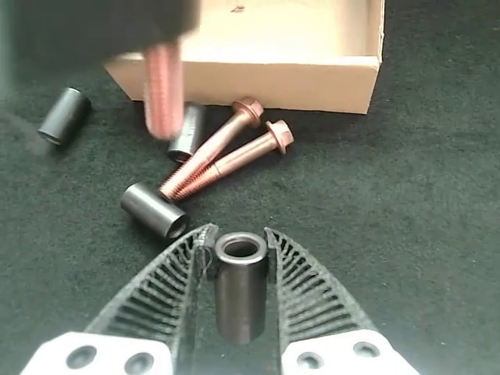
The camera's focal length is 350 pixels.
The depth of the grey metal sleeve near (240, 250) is twelve centimetres.
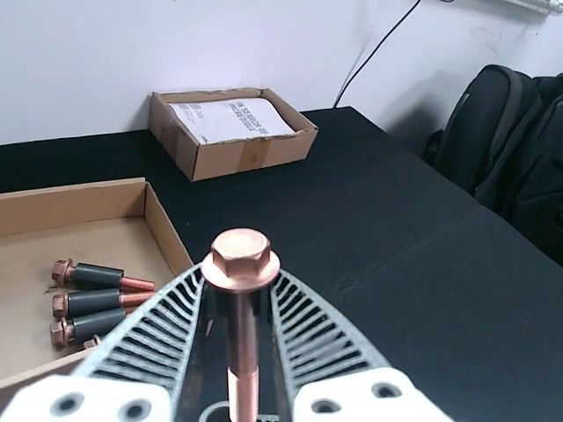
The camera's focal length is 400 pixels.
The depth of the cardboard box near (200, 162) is forty-six centimetres.
